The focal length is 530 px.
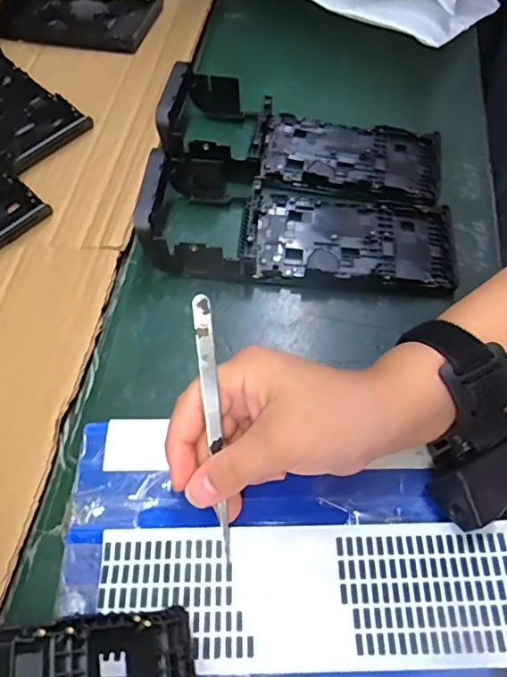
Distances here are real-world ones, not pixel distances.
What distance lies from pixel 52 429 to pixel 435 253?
0.917ft

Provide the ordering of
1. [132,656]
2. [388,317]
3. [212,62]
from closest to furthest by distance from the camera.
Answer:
[132,656] → [388,317] → [212,62]

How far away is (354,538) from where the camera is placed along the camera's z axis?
0.275 meters

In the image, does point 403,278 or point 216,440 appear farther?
point 403,278

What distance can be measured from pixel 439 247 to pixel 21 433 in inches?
11.85

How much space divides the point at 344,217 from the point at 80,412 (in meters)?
0.229

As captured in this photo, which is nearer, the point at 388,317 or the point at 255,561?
the point at 255,561

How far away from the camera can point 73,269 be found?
1.187ft

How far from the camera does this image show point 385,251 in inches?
14.81

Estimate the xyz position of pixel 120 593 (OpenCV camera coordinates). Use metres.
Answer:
(-0.066, 0.126, 0.262)

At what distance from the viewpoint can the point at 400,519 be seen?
28.3 centimetres

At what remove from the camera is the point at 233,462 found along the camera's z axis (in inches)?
9.52

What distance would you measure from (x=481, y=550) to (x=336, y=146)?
1.026 feet

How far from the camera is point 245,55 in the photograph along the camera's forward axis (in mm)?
532

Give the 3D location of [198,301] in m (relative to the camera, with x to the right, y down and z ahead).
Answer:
(-0.026, -0.017, 0.249)

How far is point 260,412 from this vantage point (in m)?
0.249

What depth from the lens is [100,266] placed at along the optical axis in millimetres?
360

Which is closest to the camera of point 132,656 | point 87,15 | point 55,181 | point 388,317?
point 132,656

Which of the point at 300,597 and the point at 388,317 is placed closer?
the point at 300,597

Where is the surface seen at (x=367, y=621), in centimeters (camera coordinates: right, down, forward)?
(5.5, 13.7, 25.8)

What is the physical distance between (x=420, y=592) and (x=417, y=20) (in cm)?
42.4

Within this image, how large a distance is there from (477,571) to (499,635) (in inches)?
1.13

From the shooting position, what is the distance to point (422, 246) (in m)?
0.382
